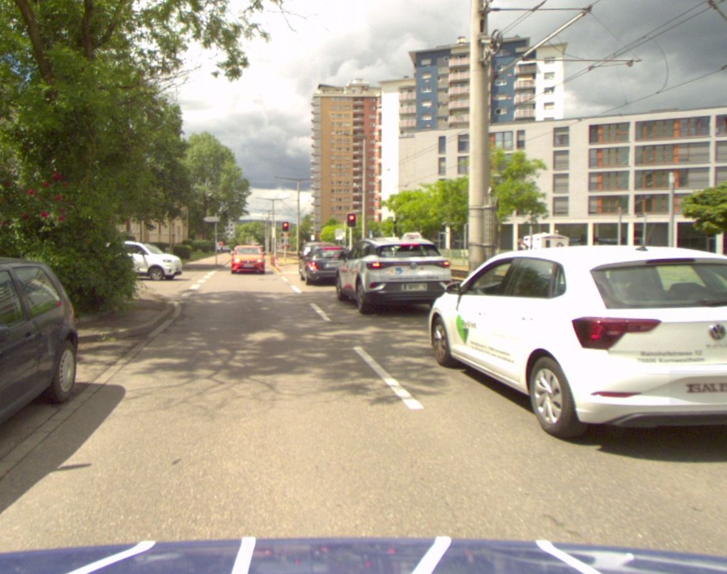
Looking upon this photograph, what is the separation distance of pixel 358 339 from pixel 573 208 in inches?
2741

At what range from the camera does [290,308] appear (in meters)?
14.6

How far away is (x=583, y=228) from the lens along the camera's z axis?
81145 millimetres

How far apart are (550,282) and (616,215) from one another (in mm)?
73886

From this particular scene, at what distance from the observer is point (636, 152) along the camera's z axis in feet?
238

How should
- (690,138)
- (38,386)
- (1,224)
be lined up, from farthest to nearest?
(690,138) > (1,224) > (38,386)

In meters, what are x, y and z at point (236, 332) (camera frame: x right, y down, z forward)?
(-2.50, 0.87, 10.70)

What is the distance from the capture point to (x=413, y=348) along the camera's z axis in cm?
937

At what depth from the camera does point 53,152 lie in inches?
400

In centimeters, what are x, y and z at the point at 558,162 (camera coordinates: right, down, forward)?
(2227, -1515, 7480)

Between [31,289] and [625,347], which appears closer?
[625,347]

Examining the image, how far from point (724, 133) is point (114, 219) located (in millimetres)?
74716

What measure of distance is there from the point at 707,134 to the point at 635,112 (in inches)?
288

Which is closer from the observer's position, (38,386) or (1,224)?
(38,386)

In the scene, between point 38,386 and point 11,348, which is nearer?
point 11,348

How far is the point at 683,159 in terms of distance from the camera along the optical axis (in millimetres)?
71577

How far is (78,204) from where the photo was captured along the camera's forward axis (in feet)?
30.2

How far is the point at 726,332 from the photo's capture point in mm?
4450

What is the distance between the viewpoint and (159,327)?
35.0 ft

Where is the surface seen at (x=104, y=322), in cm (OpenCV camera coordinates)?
(-503, 69, 1036)

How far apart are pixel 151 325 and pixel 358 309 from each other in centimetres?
539

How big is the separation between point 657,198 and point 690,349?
247ft

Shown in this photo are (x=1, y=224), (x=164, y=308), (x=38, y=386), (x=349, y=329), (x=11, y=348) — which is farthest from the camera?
(x=164, y=308)
